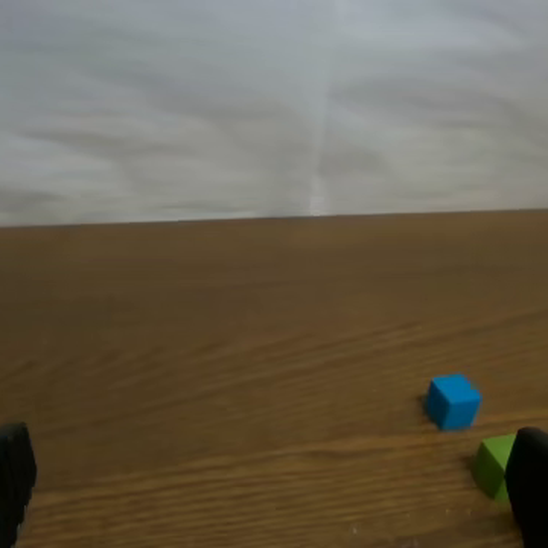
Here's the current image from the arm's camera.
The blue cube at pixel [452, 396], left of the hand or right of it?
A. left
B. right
B. right
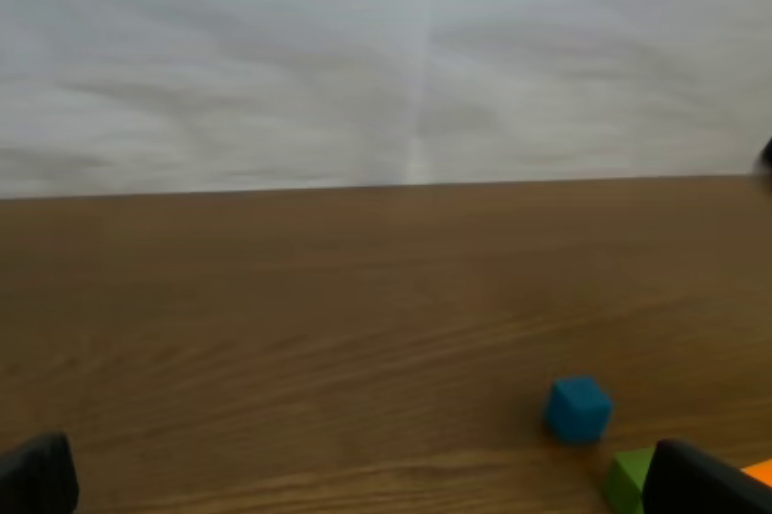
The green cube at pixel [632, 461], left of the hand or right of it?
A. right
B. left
A. right
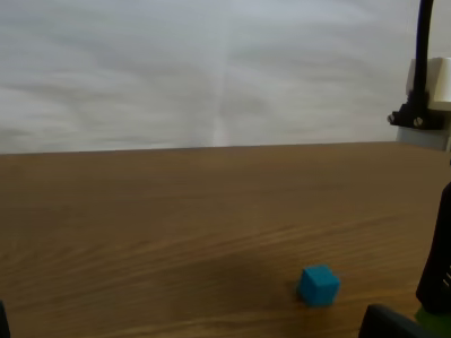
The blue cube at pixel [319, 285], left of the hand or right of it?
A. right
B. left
A. right
